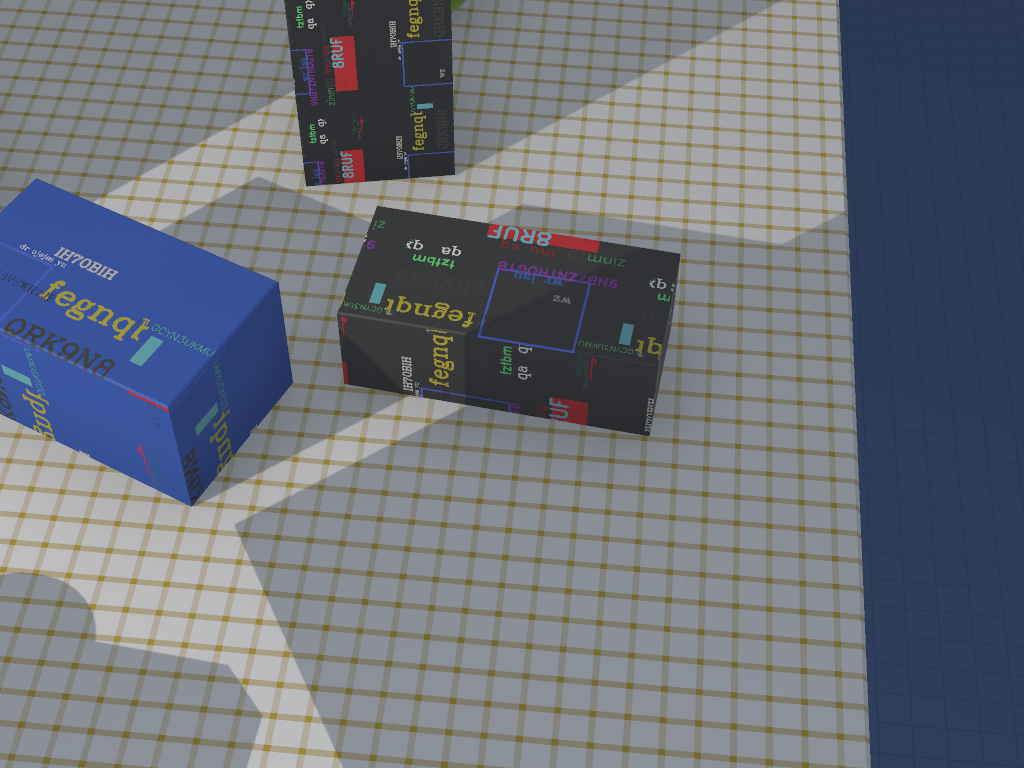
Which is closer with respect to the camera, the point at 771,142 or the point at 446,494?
the point at 446,494

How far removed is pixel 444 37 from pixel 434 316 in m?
0.138

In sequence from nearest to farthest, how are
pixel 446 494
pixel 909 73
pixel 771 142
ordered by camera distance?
pixel 446 494 → pixel 771 142 → pixel 909 73

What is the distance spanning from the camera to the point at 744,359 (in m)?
0.738

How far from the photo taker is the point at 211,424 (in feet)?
2.204

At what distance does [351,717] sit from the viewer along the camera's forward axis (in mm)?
625

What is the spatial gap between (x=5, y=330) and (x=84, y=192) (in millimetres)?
159

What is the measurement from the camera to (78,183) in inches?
31.66

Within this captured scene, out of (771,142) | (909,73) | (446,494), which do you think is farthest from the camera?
(909,73)

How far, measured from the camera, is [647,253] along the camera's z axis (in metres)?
0.713

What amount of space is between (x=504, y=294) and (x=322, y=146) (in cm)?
14.3

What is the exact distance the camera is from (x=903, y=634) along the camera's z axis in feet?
4.681

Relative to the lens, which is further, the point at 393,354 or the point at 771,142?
the point at 771,142

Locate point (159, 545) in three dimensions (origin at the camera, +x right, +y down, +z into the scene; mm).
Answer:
(-142, 65, 673)

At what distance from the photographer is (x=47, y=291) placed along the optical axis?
671 millimetres

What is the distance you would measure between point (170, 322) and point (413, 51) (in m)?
0.177

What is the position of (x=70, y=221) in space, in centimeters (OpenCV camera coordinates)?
(-18.4, -6.8, 69.6)

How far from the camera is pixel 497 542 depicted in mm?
676

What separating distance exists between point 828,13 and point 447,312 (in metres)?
0.326

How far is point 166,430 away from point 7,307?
0.084m

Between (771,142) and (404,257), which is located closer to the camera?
(404,257)

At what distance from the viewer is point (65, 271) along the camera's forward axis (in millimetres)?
678

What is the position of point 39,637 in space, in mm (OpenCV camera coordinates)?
(-182, 98, 646)
